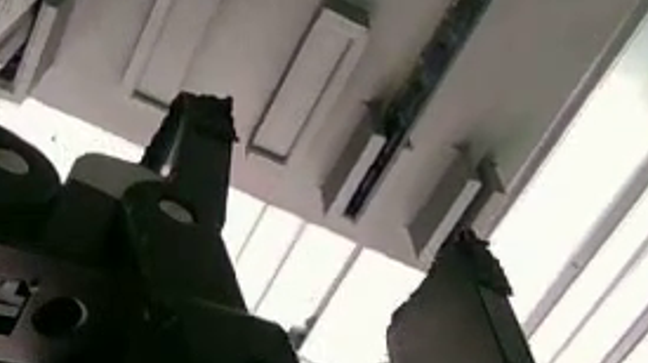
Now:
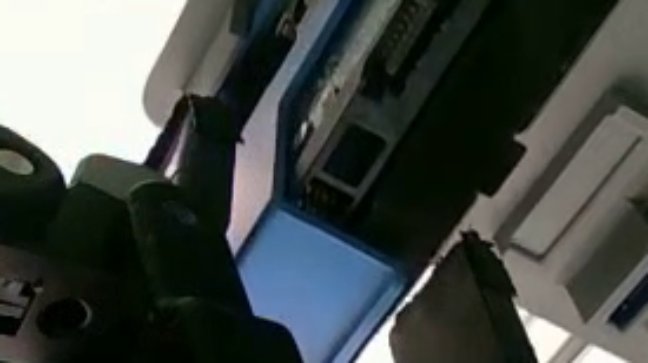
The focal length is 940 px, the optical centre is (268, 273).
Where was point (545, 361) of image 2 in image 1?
[326, 266]
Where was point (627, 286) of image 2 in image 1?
[354, 178]
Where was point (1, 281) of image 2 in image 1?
on the gripper
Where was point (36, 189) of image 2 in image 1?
on the gripper
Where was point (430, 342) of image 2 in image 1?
on the gripper
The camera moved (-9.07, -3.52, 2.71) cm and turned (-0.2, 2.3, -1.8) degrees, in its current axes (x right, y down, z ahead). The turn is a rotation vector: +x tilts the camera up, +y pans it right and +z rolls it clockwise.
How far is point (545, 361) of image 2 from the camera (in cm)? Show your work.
Match in image 1: (326, 266)
Lens distortion: small
Without the rotation = (326, 266) rotated by (0.2, -2.3, 1.8) degrees = (288, 264)
Shift in x = 288 − 545 = -257 px
Pixels from centre = 288 − 268 = 20 px
Depth = (focal length × move right − pixels from centre × move ahead) / shift = (940 × (-9.07) − 20 × 2.71) / (-257) = (-8525.8 − 54.2) / (-257) = -8580 / (-257) = 33.4 cm
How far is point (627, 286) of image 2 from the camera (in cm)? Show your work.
Match in image 1: (354, 178)
Lens distortion: small
Without the rotation = (354, 178) rotated by (0.2, -2.3, 1.8) degrees = (319, 177)
Shift in x = 319 − 627 = -308 px
Pixels from centre = 319 − 268 = 51 px
Depth = (focal length × move right − pixels from centre × move ahead) / shift = (940 × (-9.07) − 51 × 2.71) / (-308) = (-8525.8 − 138.21) / (-308) = -8664.01 / (-308) = 28.1 cm
